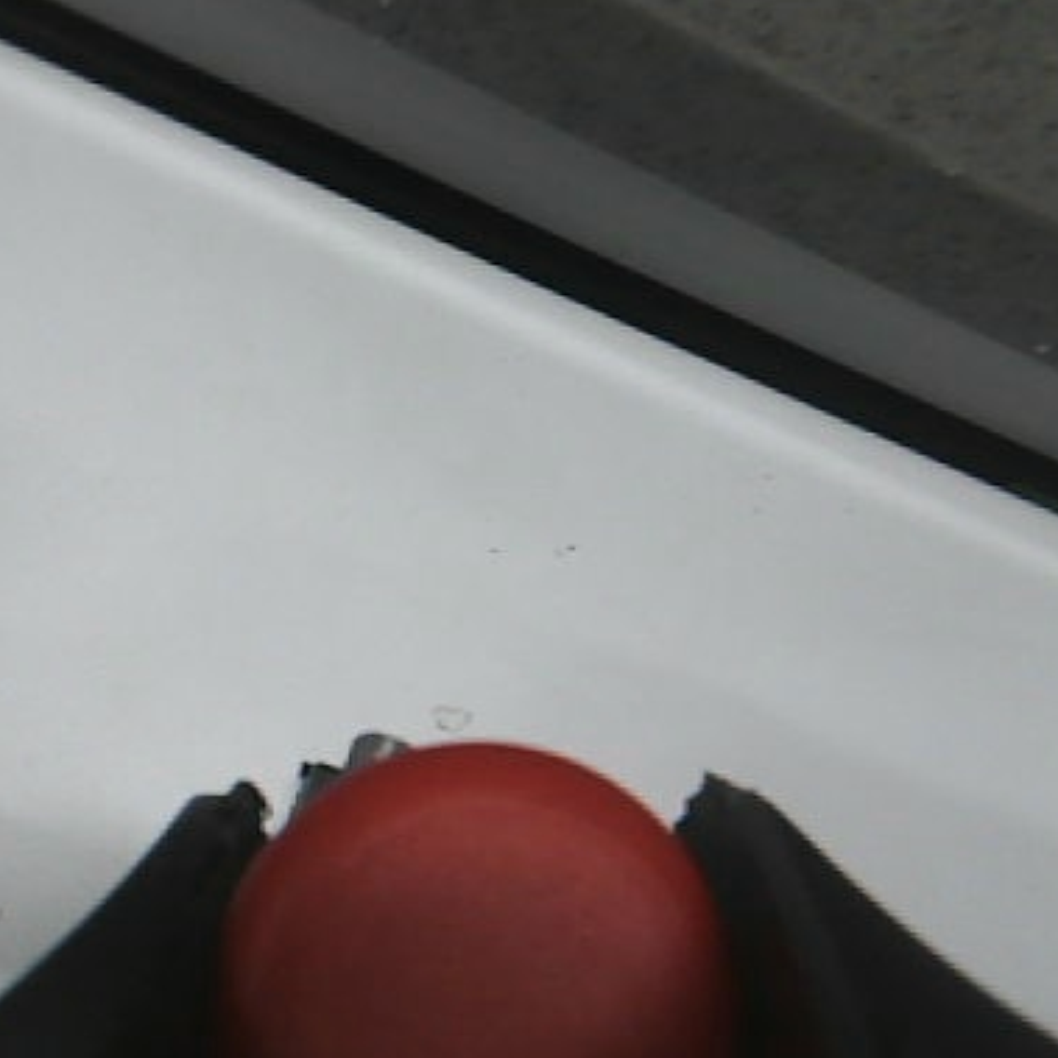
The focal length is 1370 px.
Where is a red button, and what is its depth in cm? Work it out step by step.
Position in the image: (478, 997)
Endpoints: (221, 1024), (732, 1024)
Size in the image = 732 - 221 = 511 px
Real size ≈ 3.7 cm
Depth = focal length · real size / size in the image = 1370 · 3.7 / 511 = 9.9 cm
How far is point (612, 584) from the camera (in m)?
0.338
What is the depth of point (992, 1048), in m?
0.079
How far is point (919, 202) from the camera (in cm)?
28.8
